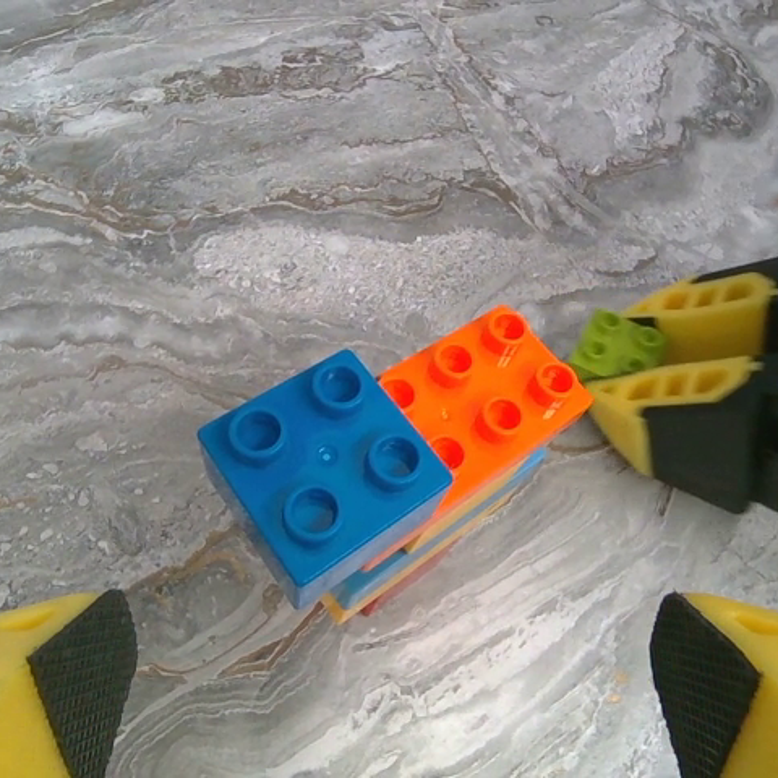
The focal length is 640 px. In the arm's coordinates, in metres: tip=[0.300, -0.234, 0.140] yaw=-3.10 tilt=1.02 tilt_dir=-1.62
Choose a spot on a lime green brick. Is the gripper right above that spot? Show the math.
Lime green brick: at (618, 347)
Going straight down, the gripper lands at: (335, 717)
Offset right in the picture ≈ 0.106 m
Offset up in the picture ≈ 0.131 m
Picture right, in the arm's axes = (cos(yaw), sin(yaw)) = (cos(-3.10), sin(-3.10)) = (-0.999, -0.042)
Picture up, in the arm's axes = (-sin(yaw), cos(yaw)) = (0.042, -0.999)
Move = offset right * picture right + offset up * picture up = 0.106 * (-0.999, -0.042) + 0.131 * (0.042, -0.999) = (-0.100, -0.135) m
Target = tip + move = (0.300, -0.234) + (-0.100, -0.135) = (0.200, -0.369) m
Distance to move = sqrt((-0.100)^2 + (-0.135)^2) = 0.168 m
Lined up (within 0.02 m)? 0.168 >= 0.02, so no
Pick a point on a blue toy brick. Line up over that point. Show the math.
Blue toy brick: at (329, 477)
Going straight down, the gripper lands at: (335, 717)
Offset right in the picture ≈ -0.010 m
Offset up in the picture ≈ 0.023 m
Picture right, in the arm's axes = (cos(yaw), sin(yaw)) = (cos(-3.10), sin(-3.10)) = (-0.999, -0.042)
Picture up, in the arm's axes = (-sin(yaw), cos(yaw)) = (0.042, -0.999)
Move = offset right * picture right + offset up * picture up = -0.010 * (-0.999, -0.042) + 0.023 * (0.042, -0.999) = (0.011, -0.023) m
Target = tip + move = (0.300, -0.234) + (0.011, -0.023) = (0.311, -0.257) m
Distance to move = sqrt(0.011^2 + (-0.023)^2) = 0.025 m
Lined up before the move (within 0.02 m)? 0.025 >= 0.02, so no
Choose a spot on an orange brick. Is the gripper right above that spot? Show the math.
Orange brick: at (488, 393)
Going straight down, the gripper lands at: (335, 717)
Offset right in the picture ≈ 0.024 m
Offset up in the picture ≈ 0.054 m
Picture right, in the arm's axes = (cos(yaw), sin(yaw)) = (cos(-3.10), sin(-3.10)) = (-0.999, -0.042)
Picture up, in the arm's axes = (-sin(yaw), cos(yaw)) = (0.042, -0.999)
Move = offset right * picture right + offset up * picture up = 0.024 * (-0.999, -0.042) + 0.054 * (0.042, -0.999) = (-0.022, -0.055) m
Target = tip + move = (0.300, -0.234) + (-0.022, -0.055) = (0.278, -0.289) m
Distance to move = sqrt((-0.022)^2 + (-0.055)^2) = 0.059 m
Lined up (within 0.02 m)? 0.059 >= 0.02, so no
